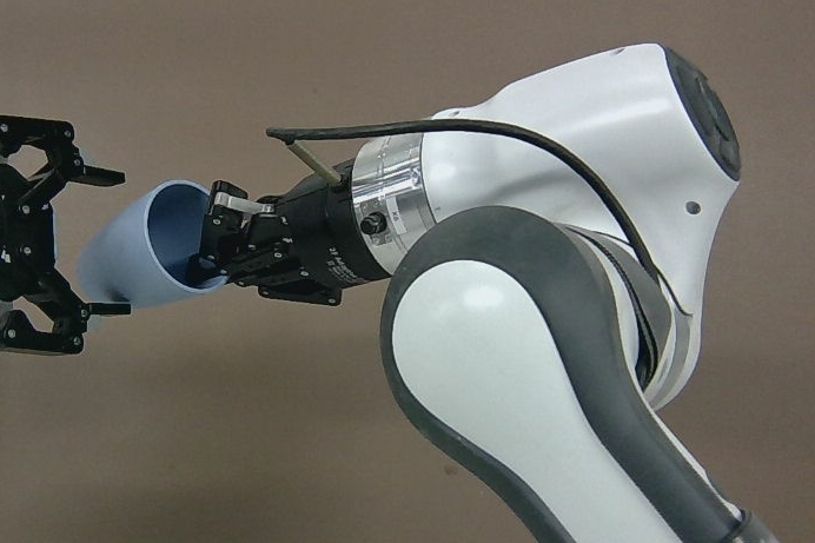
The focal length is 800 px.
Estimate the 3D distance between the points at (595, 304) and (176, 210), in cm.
35.8
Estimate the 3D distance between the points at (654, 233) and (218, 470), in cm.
57.9
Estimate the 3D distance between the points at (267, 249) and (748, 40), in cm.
67.3
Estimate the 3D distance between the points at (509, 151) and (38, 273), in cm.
29.1
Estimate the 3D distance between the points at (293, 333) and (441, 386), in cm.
54.6
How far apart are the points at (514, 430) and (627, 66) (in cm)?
17.5
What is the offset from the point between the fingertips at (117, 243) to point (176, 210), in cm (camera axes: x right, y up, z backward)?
4.0, 2.5, -1.2
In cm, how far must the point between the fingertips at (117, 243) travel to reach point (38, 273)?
8.4
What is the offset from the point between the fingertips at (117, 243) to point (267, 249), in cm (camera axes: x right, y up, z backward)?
11.0, -0.7, 5.6
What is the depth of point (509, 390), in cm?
29.4
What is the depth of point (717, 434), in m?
0.842
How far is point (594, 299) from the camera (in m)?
0.290
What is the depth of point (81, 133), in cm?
87.2
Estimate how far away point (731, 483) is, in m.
0.840
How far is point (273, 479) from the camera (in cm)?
83.9
